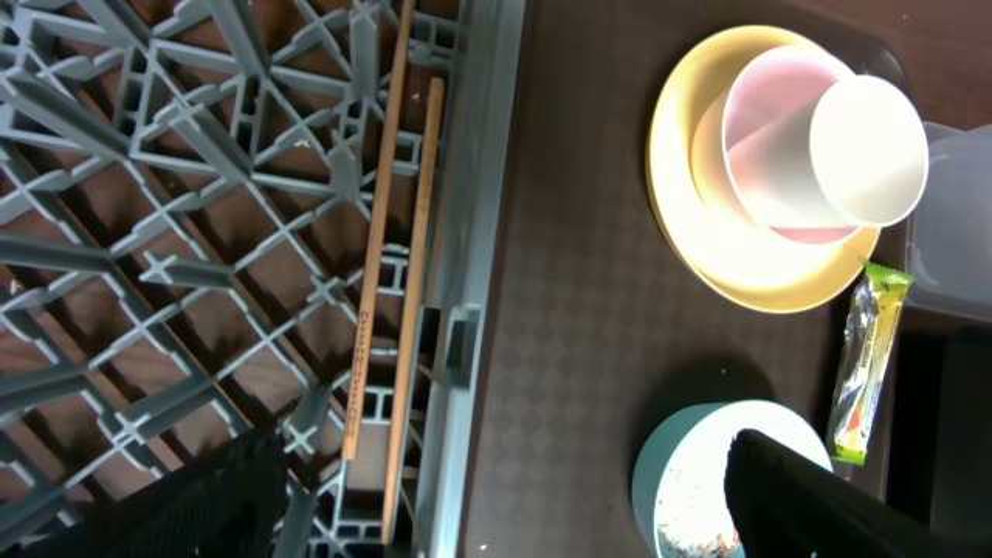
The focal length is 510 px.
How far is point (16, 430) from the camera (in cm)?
22.9
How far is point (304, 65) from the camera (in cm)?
25.9
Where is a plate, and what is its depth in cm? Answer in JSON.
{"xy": [780, 276], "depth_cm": 33.0}
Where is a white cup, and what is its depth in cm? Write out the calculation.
Pixel: (828, 169)
Endpoints: (801, 109), (870, 225)
Size in pixels = sqrt((870 - 801)^2 + (225 - 109)^2) = 135 px
True size: about 6.7 cm
Depth = focal length * true size / size in pixels = 510 * 6.7 / 135 = 25.3 cm
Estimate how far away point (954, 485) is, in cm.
31.8
